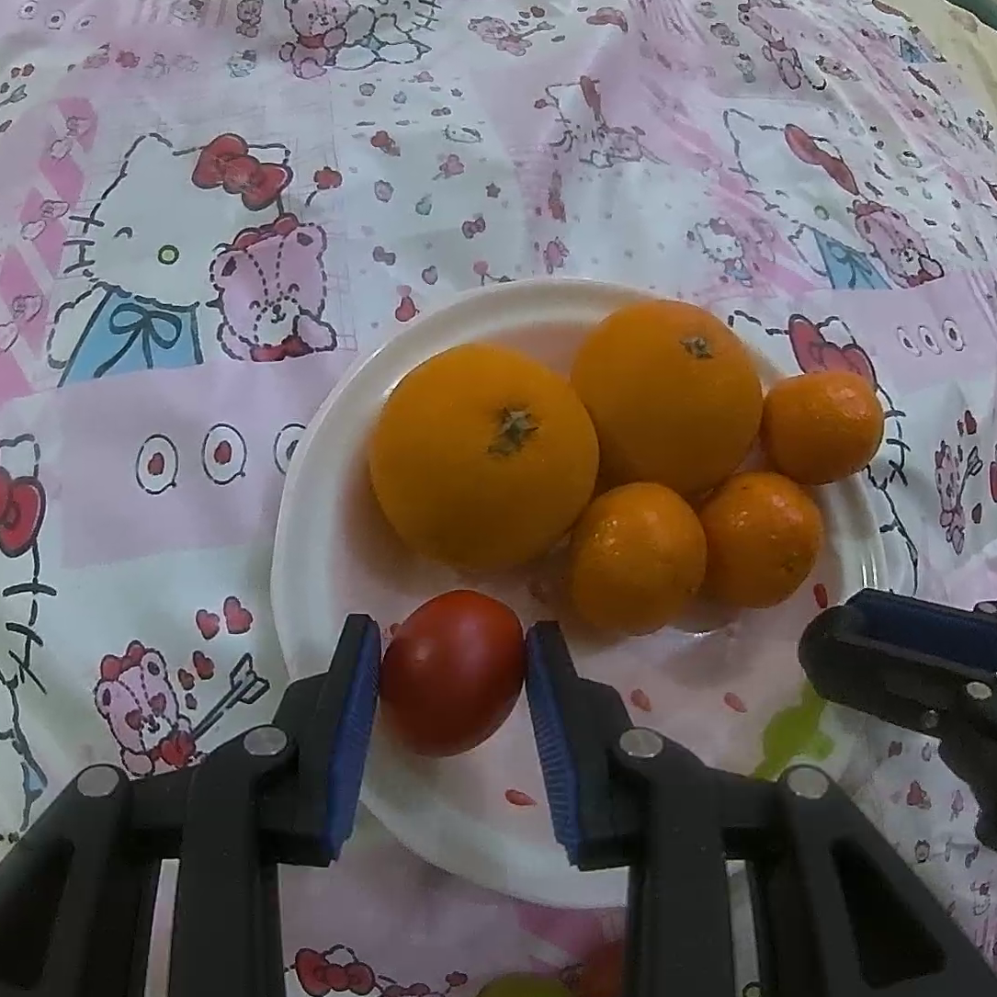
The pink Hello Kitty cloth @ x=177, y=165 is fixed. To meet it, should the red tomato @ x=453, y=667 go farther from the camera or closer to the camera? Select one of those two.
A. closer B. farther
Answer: B
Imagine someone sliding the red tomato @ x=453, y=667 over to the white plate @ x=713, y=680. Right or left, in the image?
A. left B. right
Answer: B
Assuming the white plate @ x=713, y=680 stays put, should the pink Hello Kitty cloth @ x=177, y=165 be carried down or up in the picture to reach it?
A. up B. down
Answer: B
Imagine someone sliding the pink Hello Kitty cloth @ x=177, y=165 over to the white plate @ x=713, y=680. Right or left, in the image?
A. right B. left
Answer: A
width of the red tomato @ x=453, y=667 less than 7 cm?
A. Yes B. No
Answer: A
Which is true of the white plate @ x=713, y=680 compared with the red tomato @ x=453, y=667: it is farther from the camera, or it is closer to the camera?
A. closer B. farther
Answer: B
